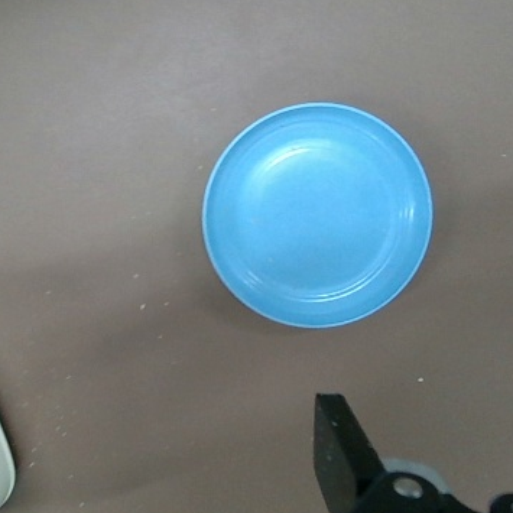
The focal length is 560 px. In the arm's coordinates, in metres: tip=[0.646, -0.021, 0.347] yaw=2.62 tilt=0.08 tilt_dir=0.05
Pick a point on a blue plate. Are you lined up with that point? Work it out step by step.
Blue plate: pixel (318, 213)
Where the gripper would land: (201, 214)
Gap right in the picture ≈ 0.104 m
Gap up in the picture ≈ -0.001 m
Picture right, in the arm's axes = (cos(yaw), sin(yaw)) = (cos(2.62), sin(2.62)) = (-0.867, 0.498)
Picture up, in the arm's axes = (-sin(yaw), cos(yaw)) = (-0.498, -0.867)
Move = gap right * picture right + gap up * picture up = 0.104 * (-0.867, 0.498) + (-0.001) * (-0.498, -0.867) = (-0.090, 0.053) m
Target = tip + move = (0.646, -0.021) + (-0.090, 0.053) = (0.556, 0.032) m
Length of the move = sqrt((-0.090)^2 + 0.053^2) = 0.104 m
Lined up (within 0.02 m)? 0.104 >= 0.02, so no
